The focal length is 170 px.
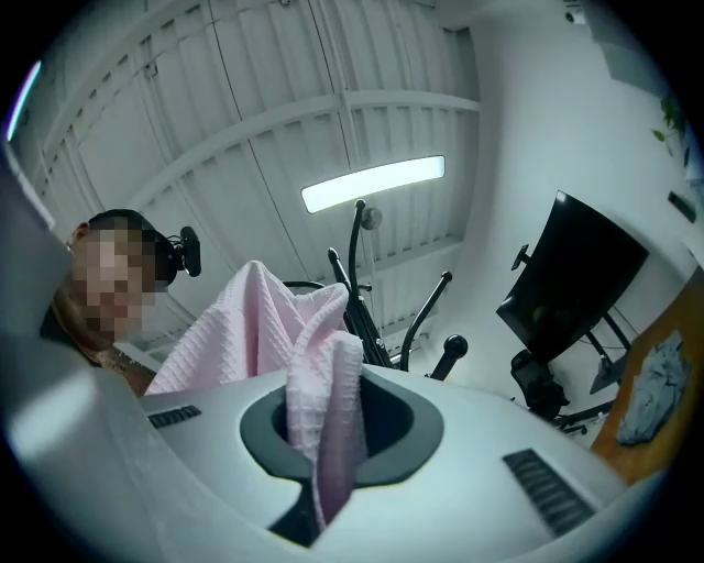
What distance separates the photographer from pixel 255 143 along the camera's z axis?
985 millimetres

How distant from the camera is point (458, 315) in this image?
8.769ft

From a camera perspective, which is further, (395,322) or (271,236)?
(395,322)

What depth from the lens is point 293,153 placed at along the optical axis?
1.12 metres

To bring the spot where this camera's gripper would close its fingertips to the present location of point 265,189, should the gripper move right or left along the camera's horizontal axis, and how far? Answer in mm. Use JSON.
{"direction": "left", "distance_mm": 710}

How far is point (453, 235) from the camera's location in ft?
7.03

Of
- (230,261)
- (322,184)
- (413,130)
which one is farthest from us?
(230,261)

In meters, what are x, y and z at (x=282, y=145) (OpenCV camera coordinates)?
(-0.528, -1.061, 1.060)

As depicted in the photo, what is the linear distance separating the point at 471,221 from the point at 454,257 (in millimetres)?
716

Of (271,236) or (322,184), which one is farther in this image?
(271,236)

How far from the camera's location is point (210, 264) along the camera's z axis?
1494 mm

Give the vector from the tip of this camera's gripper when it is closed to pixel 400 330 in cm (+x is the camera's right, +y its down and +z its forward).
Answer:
(110.0, 102.8, 316.4)

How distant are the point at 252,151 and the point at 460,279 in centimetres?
311.2

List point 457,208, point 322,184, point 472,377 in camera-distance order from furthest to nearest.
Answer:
point 472,377 > point 457,208 > point 322,184

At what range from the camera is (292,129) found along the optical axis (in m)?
1.00

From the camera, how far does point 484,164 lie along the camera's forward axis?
1292 millimetres

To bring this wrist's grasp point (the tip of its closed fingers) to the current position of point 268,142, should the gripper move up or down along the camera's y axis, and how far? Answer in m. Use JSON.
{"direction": "up", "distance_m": 1.127}

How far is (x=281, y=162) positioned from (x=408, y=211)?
4.589 feet

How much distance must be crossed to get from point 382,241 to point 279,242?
1.16 meters

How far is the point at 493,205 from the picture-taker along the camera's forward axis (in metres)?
1.41

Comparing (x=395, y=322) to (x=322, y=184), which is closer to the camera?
(x=322, y=184)

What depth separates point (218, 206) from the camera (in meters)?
1.20

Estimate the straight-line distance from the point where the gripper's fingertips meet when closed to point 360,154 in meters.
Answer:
1.61

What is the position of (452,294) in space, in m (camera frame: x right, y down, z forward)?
(1.880, 0.283, 2.693)

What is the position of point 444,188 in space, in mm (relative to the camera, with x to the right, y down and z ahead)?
(1139, -1062, 1652)

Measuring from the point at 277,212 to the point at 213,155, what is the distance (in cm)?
75.1

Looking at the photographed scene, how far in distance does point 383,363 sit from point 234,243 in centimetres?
178.9
